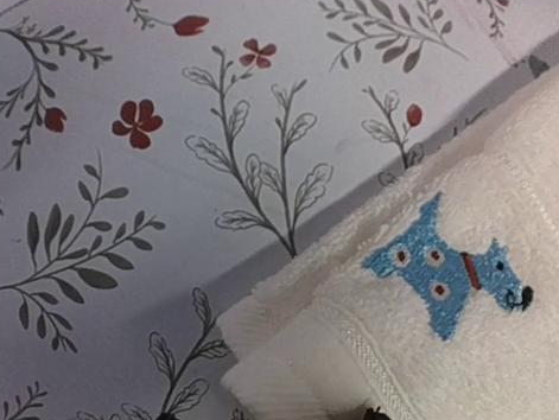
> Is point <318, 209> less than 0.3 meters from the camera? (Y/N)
Y
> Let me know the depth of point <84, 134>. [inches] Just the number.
4.8
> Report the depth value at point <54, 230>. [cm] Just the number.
11.7
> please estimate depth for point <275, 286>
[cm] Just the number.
11.0
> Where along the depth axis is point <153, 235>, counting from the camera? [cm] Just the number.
11.9
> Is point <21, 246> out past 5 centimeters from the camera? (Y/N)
Y
